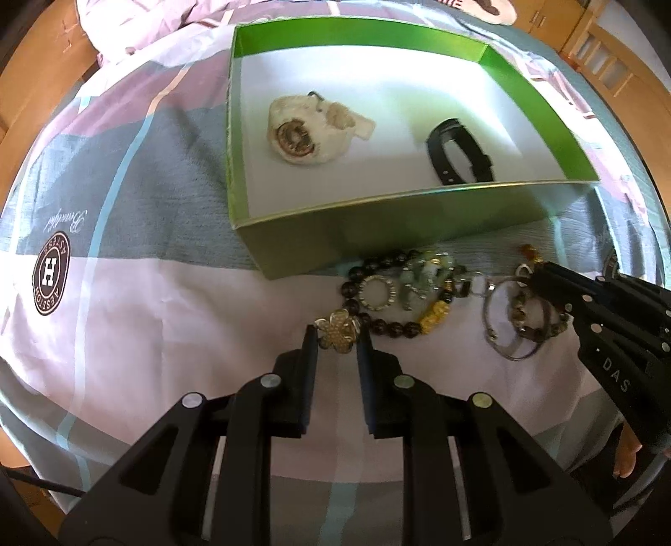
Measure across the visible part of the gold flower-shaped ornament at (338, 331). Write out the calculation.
True span ≈ 2.1 cm
Edges: (333, 311), (345, 354)
Span in pixels = √((345 - 333)² + (354 - 311)²) = 45 px
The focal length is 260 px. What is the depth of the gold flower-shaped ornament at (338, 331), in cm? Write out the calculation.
Distance from the camera = focal length × true span / span in pixels = 260 × 2.1 / 45 = 12.1 cm
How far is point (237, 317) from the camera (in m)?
0.14
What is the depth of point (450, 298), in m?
0.15
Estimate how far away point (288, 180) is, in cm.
16.7
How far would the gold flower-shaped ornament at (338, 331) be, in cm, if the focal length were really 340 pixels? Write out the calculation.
Distance from the camera = focal length × true span / span in pixels = 340 × 2.1 / 45 = 15.9 cm
